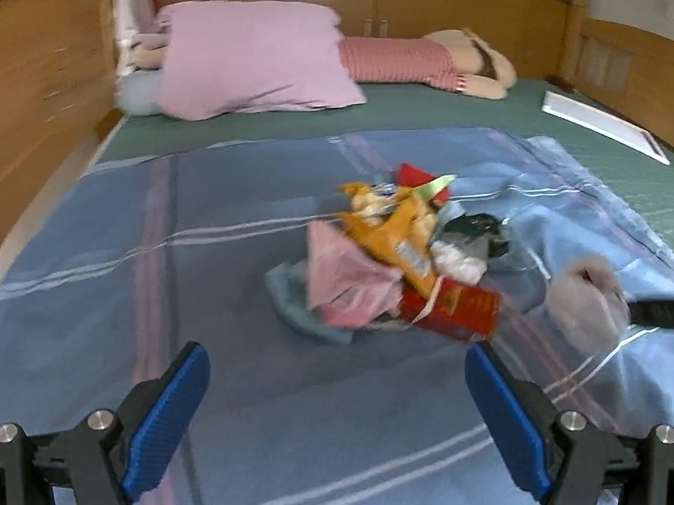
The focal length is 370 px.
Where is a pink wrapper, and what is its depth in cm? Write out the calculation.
Location: (345, 277)
Edges: (352, 329), (355, 244)
Size in pixels = √((355 - 352)² + (329 - 244)²) = 85 px
Real size ≈ 6.9 cm
Distance = focal length × real size / size in pixels = 370 × 6.9 / 85 = 30.0 cm
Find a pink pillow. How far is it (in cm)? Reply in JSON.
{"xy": [255, 56], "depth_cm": 75.4}
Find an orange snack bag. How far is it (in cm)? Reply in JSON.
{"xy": [393, 238], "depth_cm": 31.7}
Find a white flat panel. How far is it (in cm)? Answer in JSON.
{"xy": [605, 125], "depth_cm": 99.6}
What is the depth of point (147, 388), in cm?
8.4
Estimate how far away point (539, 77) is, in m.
1.494
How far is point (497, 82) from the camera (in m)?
1.037
